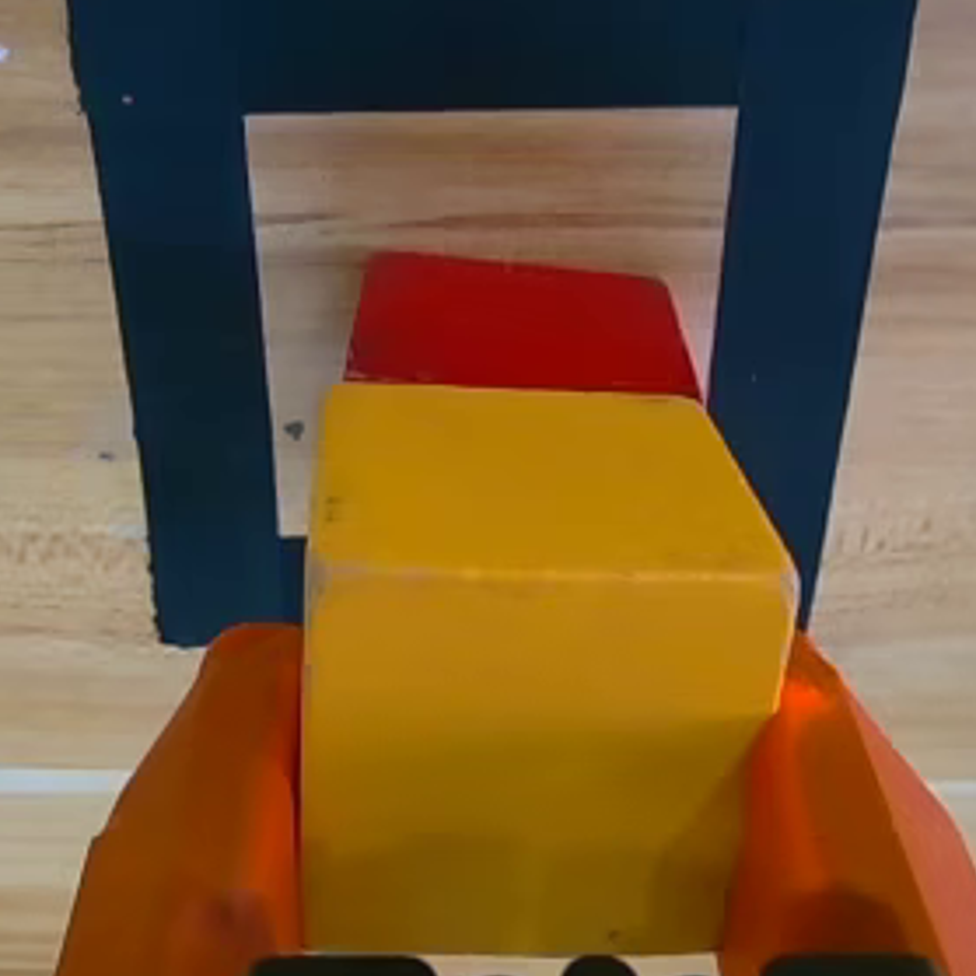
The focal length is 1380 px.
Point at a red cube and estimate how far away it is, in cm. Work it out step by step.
Position in the image: (519, 327)
Endpoints: (357, 315), (679, 333)
Size in the image = sqrt((679 - 357)**2 + (333 - 315)**2) = 323 px
Real size ~ 4.0 cm
Distance = focal length * real size / size in the image = 1380 * 4.0 / 323 = 17.1 cm
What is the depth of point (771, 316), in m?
0.186
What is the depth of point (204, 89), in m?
0.172
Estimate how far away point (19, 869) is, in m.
0.248
